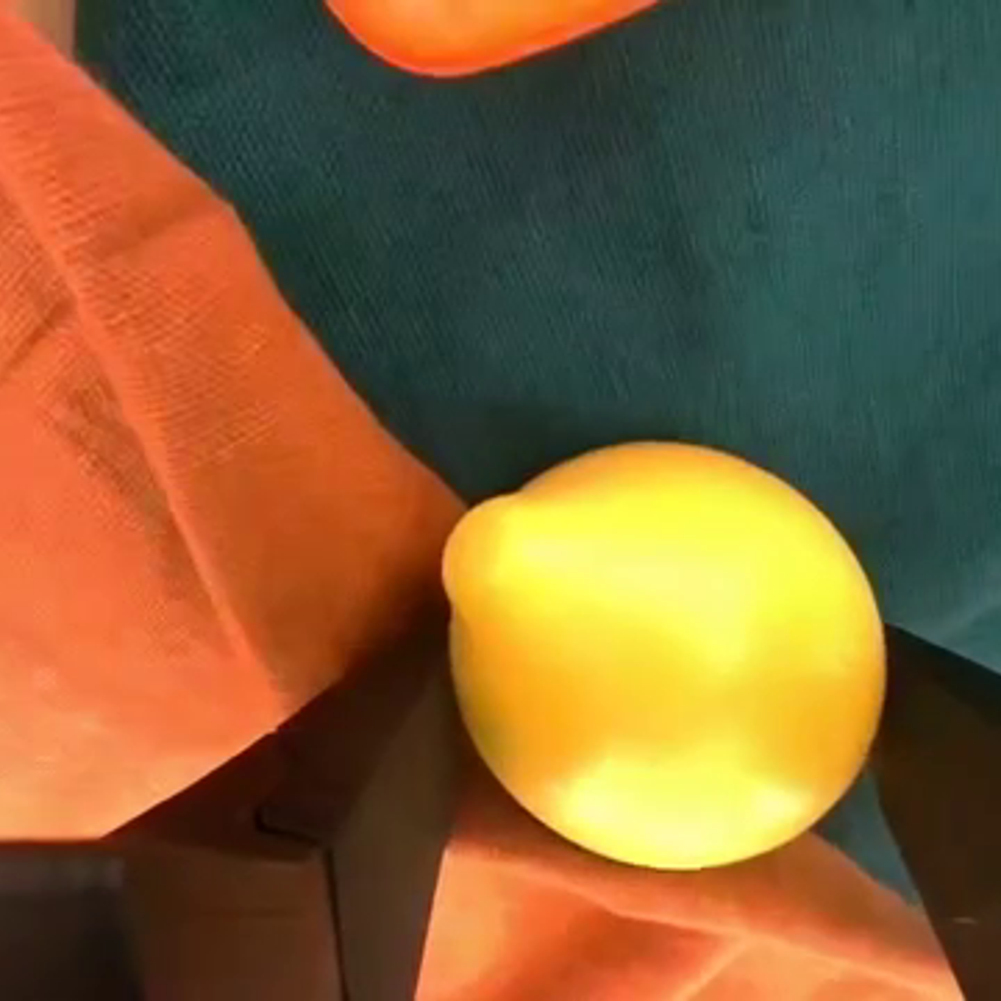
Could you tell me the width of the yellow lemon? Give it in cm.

roughly 4 cm

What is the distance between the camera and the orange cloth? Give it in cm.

roughly 9 cm

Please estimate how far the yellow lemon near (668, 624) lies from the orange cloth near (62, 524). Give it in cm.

roughly 6 cm

